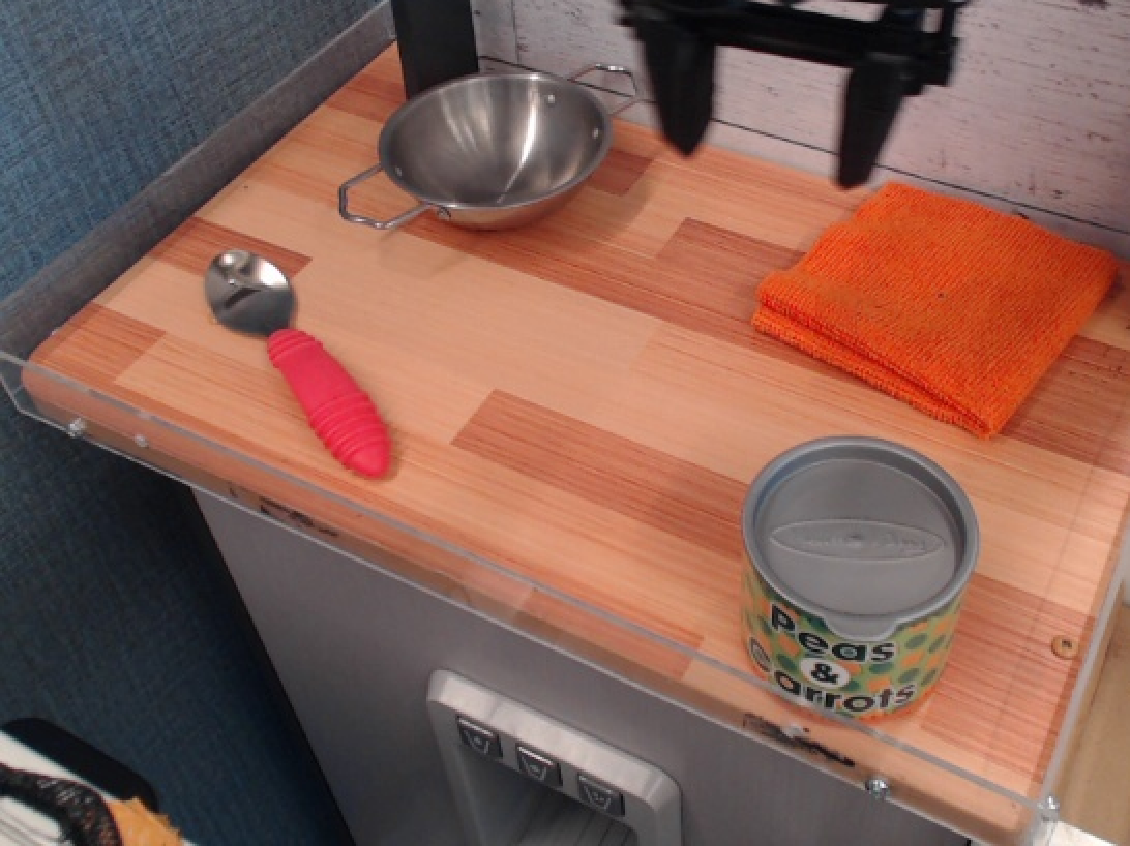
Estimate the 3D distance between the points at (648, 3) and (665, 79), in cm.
2.5
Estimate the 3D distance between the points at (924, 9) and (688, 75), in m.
0.076
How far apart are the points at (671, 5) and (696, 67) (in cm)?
2.5
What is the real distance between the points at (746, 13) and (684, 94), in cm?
3.2
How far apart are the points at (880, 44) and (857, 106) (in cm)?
2.0
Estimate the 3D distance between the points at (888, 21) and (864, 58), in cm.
1.2
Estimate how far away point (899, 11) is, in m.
0.355
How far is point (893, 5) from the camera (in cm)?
34.3
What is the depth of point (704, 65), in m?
0.395
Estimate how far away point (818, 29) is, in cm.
36.3
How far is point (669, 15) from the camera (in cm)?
36.7
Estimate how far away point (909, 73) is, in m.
0.360
